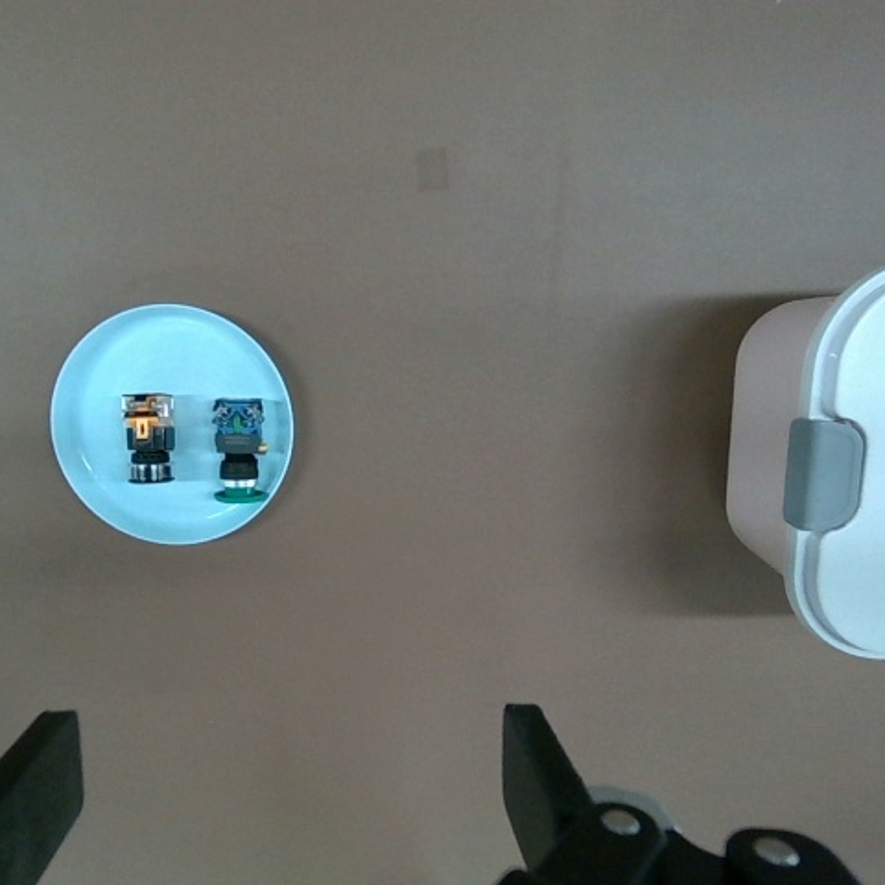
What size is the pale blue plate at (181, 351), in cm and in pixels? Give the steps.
True span ≈ 18.4 cm
Opposite edges: (52, 424), (292, 424)
Span in pixels = 292 - 52 = 240 px
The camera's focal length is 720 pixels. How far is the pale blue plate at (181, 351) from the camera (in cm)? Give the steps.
Distance from the camera = focal length × true span / span in pixels = 720 × 18.4 / 240 = 55.2 cm
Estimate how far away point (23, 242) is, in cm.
53.2
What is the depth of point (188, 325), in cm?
54.1
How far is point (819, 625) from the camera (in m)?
0.429
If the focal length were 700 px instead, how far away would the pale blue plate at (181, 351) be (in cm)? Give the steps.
Distance from the camera = focal length × true span / span in pixels = 700 × 18.4 / 240 = 53.7 cm
